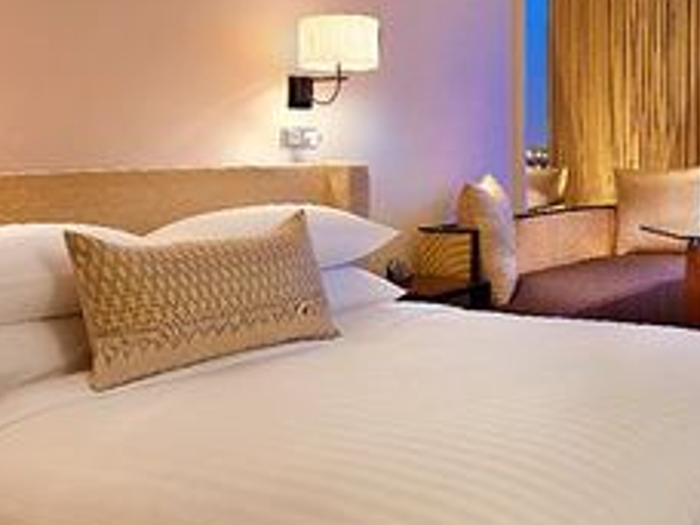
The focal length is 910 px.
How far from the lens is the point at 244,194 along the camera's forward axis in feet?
12.0

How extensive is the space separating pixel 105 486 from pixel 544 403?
0.83 meters

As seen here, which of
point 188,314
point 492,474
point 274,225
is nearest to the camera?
point 492,474

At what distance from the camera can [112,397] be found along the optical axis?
2.34 meters

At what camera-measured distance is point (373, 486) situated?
5.35 feet

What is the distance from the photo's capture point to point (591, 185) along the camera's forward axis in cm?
640

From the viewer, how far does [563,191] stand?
644 cm

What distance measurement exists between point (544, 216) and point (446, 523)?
3.77 m

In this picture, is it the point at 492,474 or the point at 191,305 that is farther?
the point at 191,305

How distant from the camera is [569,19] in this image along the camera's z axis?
636 cm

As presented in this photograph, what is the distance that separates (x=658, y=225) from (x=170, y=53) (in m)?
3.24

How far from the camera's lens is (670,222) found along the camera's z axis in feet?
17.9

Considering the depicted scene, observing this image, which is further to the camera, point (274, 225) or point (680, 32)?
point (680, 32)

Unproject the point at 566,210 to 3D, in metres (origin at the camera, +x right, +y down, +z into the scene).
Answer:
(1.26, -0.29, 5.19)

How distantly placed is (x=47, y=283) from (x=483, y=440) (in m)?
1.28

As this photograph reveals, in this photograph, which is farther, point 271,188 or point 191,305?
point 271,188

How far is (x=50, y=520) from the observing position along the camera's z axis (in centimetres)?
177

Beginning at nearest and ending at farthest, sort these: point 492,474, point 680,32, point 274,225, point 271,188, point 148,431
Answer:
1. point 492,474
2. point 148,431
3. point 274,225
4. point 271,188
5. point 680,32

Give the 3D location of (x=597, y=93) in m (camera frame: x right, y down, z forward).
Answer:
(1.77, -1.20, 6.28)

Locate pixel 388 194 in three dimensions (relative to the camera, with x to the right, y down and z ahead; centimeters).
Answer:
(21, -33, 442)

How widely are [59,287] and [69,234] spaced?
5.6 inches

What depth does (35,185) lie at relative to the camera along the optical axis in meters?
3.08

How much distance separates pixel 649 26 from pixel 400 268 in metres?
2.84
